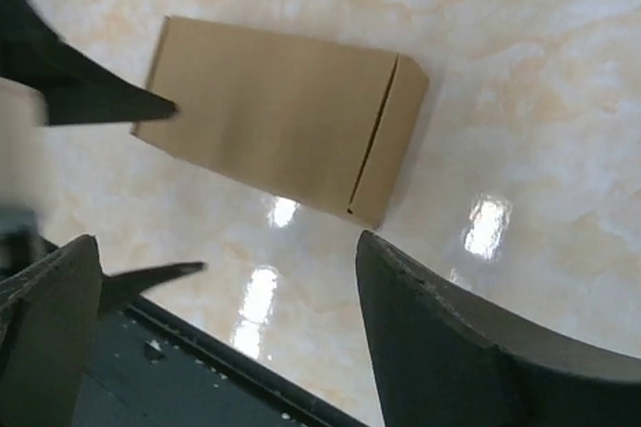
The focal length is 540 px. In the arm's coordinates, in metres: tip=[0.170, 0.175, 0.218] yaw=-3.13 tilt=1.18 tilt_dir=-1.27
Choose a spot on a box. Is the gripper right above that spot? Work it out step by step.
Box: pixel (305, 119)
Spot straight below the gripper: (428, 270)
Gap right in the image ≈ -0.050 m
Gap up in the image ≈ 0.086 m
Image right, in the arm's axes = (cos(yaw), sin(yaw)) = (cos(-3.13), sin(-3.13)) = (-1.000, -0.012)
Image up, in the arm's axes = (-sin(yaw), cos(yaw)) = (0.012, -1.000)
Move = gap right × image right + gap up × image up = -0.050 × (-1.000, -0.012) + 0.086 × (0.012, -1.000) = (0.051, -0.085) m
Target = tip + move = (0.170, 0.175) + (0.051, -0.085) = (0.221, 0.090) m
Length of the move = √(0.051² + (-0.085)²) = 0.099 m
Lined up (within 0.02 m)? 0.099 ≥ 0.02, so no
